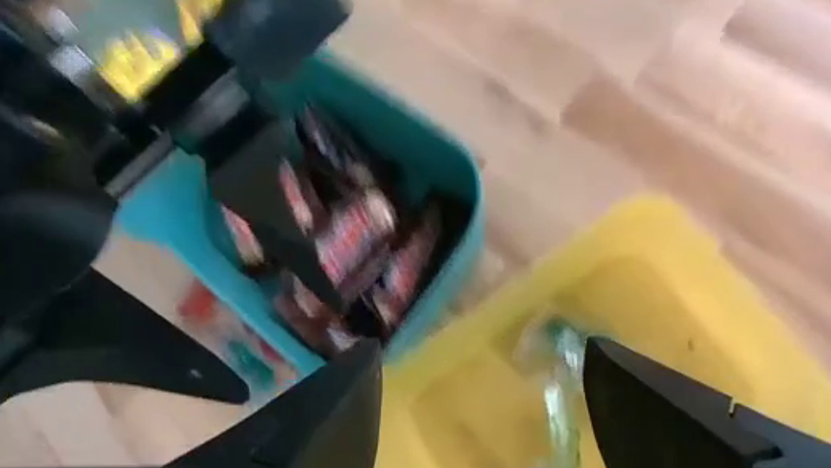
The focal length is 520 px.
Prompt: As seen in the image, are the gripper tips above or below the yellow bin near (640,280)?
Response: below

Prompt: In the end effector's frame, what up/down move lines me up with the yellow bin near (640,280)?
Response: 5.1 cm down

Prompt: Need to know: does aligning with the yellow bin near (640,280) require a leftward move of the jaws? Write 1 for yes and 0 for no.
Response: 0

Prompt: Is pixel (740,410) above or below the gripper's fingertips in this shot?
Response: below

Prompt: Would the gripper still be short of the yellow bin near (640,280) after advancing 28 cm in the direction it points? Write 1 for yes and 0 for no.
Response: 0

